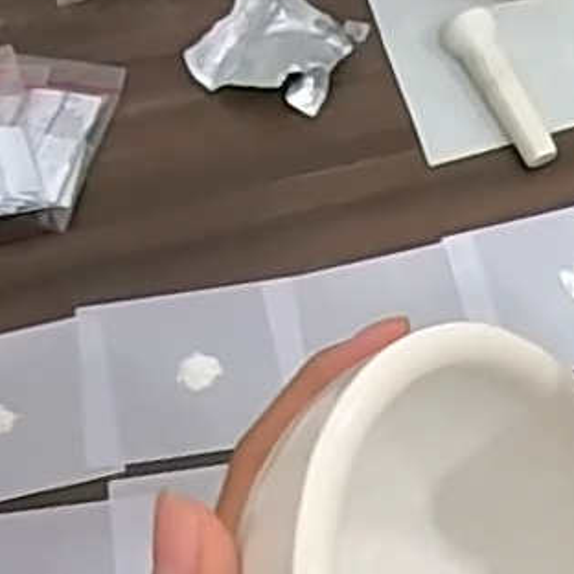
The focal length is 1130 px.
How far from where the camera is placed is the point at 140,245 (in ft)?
1.917

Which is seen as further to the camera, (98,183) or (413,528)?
(98,183)

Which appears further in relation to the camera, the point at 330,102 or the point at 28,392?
the point at 330,102

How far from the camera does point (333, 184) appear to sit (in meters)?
0.594

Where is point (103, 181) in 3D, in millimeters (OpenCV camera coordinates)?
(-97, -56, 597)

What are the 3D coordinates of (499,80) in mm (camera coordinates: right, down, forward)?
(111, -108, 581)

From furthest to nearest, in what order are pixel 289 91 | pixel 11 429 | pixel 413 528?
1. pixel 289 91
2. pixel 11 429
3. pixel 413 528

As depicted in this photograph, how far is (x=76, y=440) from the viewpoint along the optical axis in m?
0.545

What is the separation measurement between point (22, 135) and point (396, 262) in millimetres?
205

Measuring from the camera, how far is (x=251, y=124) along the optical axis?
0.608 meters

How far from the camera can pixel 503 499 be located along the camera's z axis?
251 mm

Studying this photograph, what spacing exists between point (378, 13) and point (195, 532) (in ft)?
1.582

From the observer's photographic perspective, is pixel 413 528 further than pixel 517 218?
No

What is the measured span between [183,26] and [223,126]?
6.7 cm

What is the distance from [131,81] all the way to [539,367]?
0.434 m

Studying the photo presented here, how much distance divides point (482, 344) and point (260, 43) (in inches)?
16.36

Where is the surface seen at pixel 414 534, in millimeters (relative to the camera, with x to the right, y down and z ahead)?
(27, 53, 241)

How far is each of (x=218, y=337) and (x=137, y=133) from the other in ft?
0.415

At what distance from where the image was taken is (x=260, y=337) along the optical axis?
1.831 feet

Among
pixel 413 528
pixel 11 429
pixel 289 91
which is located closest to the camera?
pixel 413 528

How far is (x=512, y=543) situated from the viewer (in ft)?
0.820

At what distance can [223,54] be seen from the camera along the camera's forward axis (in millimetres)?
617

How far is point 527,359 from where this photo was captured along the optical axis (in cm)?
22.3
